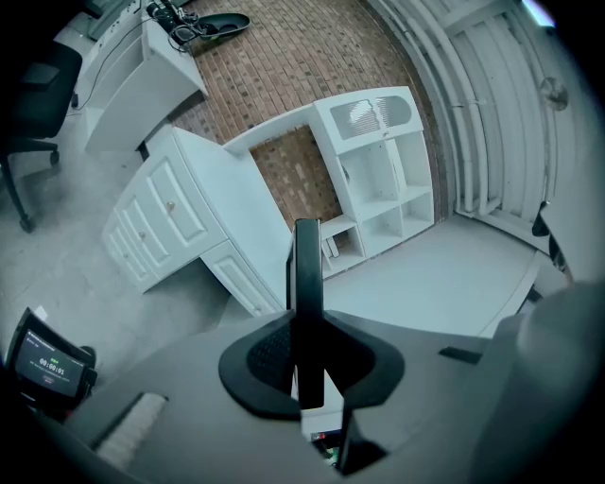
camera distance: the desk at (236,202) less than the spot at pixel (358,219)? yes
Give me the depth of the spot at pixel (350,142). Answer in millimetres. Maybe 648 mm.
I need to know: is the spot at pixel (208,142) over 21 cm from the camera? yes
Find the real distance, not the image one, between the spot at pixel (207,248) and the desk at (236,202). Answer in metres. Close to 0.227 m.
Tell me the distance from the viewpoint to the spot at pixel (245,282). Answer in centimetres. That's 51.7 cm.
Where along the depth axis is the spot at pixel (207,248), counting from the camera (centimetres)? I'd say 44.1 cm.
